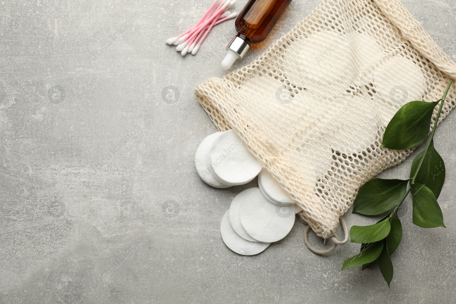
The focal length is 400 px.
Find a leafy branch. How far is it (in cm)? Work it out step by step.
Location: (397, 189)
Edge pixels: (362, 269), (450, 81)
Apparent size = √((450 − 362)² + (269 − 81)²) = 208 px
Physical size ≈ 20.3 cm
Distance from the camera = focal length × physical size / apparent size = 400 × 20.3 / 208 = 39.0 cm
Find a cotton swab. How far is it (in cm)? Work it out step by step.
Location: (217, 22)
Edge pixels: (191, 52), (235, 0)
Apparent size = √((235 − 191)² + (52 − 0)²) = 68 px
Physical size ≈ 7.4 cm
Distance from the camera = focal length × physical size / apparent size = 400 × 7.4 / 68 = 43.5 cm
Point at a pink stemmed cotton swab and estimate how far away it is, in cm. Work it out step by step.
Location: (207, 29)
Edge pixels: (180, 53), (229, 10)
Apparent size = √((229 − 180)² + (53 − 10)²) = 65 px
Physical size ≈ 7.0 cm
Distance from the camera = focal length × physical size / apparent size = 400 × 7.0 / 65 = 43.1 cm
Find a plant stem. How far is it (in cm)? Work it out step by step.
Location: (426, 148)
Edge pixels: (391, 217), (452, 81)
Apparent size = √((452 − 391)² + (217 − 81)²) = 149 px
Physical size ≈ 15.2 cm
Distance from the camera = focal length × physical size / apparent size = 400 × 15.2 / 149 = 40.8 cm
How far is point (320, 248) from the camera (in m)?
0.413
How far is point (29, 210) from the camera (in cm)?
40.3
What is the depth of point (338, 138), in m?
0.405
